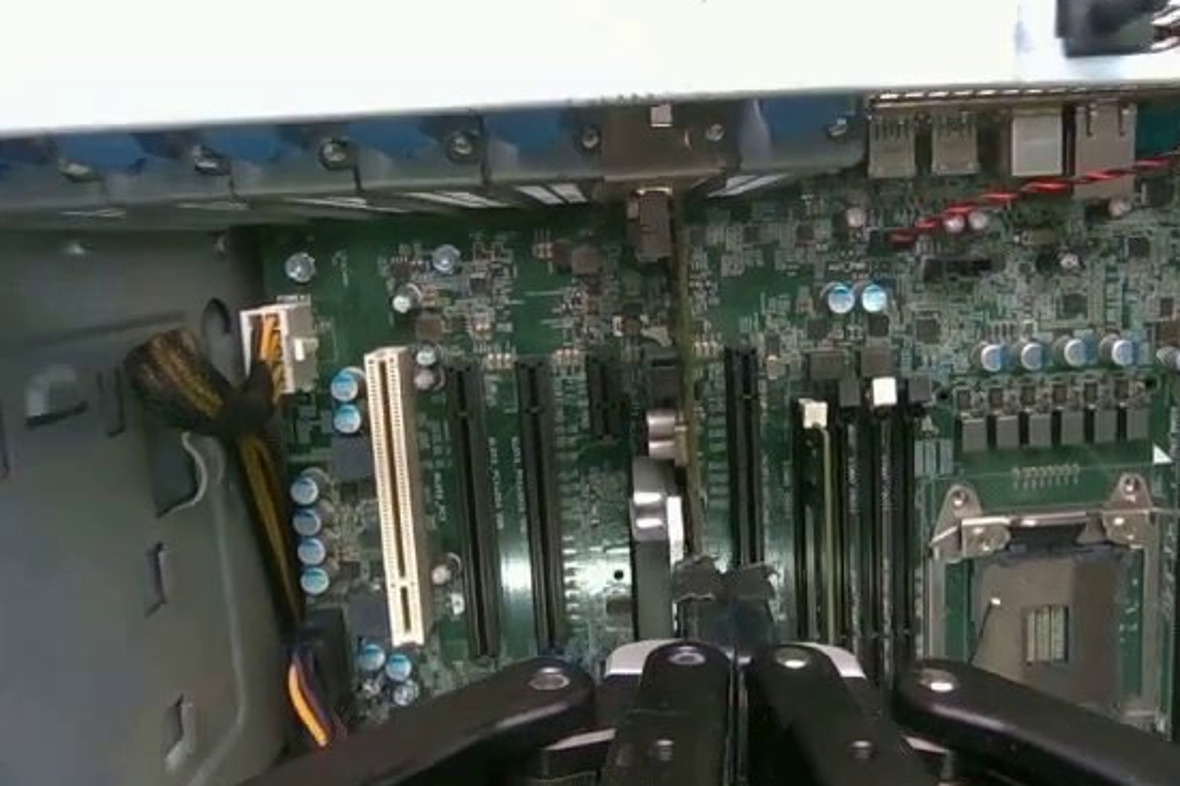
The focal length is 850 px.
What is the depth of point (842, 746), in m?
0.086
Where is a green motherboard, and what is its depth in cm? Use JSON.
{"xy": [919, 431], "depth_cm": 25.9}
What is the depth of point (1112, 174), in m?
0.196
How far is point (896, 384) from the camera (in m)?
0.243
